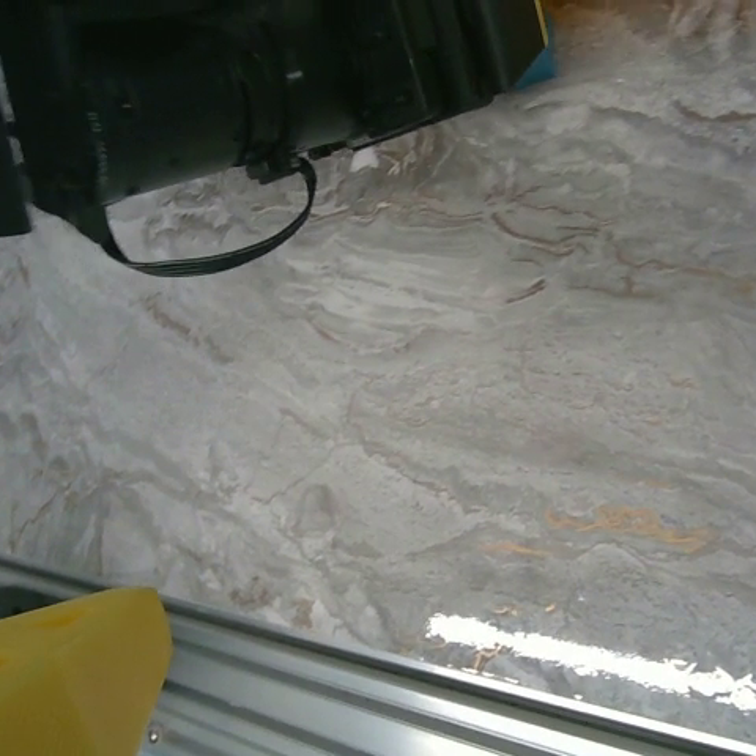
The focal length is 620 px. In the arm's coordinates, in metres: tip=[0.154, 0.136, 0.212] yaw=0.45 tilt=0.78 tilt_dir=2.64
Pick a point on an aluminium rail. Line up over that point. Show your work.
Aluminium rail: pixel (271, 693)
Spot straight below the gripper: (702, 524)
Error right in the picture ≈ -0.260 m
Error up in the picture ≈ -0.106 m
Picture right, in the arm's axes = (cos(yaw), sin(yaw)) = (cos(0.45), sin(0.45)) = (0.900, 0.435)
Picture up, in the arm's axes = (-sin(yaw), cos(yaw)) = (-0.435, 0.900)
Move = error right · picture right + error up · picture up = -0.260 · (0.900, 0.435) + (-0.106) · (-0.435, 0.900) = (-0.188, -0.209) m
New position = tip + move = (0.154, 0.136) + (-0.188, -0.209) = (-0.034, -0.073) m
Distance to move = √((-0.188)² + (-0.209)²) = 0.281 m
Lined up already (within 0.02 m)? 0.281 ≥ 0.02, so no
